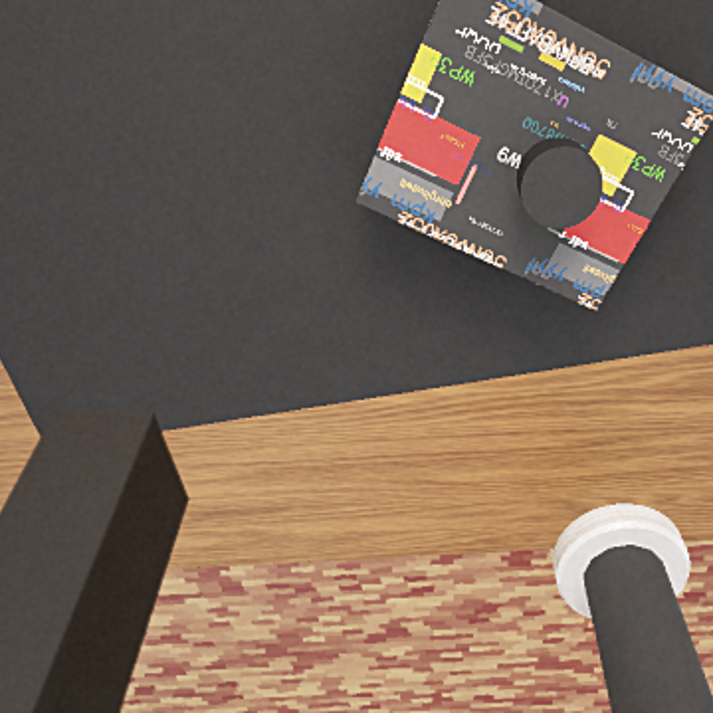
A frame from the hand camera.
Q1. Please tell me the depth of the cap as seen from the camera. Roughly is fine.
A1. Estimated at 32cm.

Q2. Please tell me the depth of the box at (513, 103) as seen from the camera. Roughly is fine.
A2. Estimated at 33cm.

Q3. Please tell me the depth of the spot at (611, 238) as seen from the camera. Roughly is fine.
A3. Estimated at 36cm.

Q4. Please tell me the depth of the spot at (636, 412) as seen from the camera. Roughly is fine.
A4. Estimated at 45cm.

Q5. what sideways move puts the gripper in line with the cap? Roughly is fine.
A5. 4cm right.

